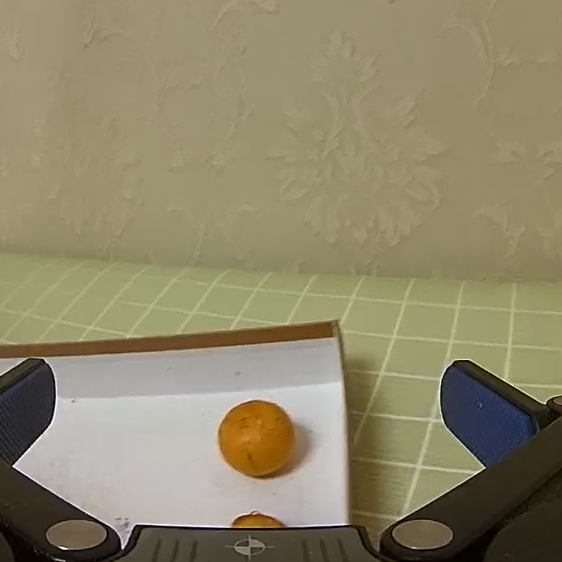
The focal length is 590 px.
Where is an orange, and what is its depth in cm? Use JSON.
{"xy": [256, 440], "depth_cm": 27.4}
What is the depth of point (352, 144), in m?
0.430
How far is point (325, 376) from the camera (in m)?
0.337
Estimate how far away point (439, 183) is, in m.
0.415
